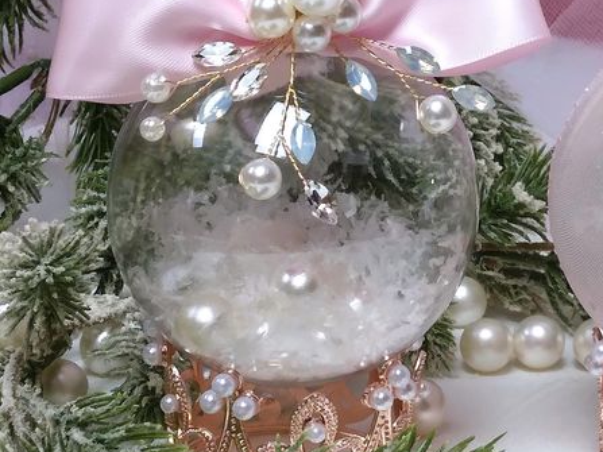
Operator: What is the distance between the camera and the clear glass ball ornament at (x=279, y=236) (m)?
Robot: Roughly 0.368 meters.
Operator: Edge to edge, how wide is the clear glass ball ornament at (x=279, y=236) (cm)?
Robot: That'd be about 7.7 centimeters.
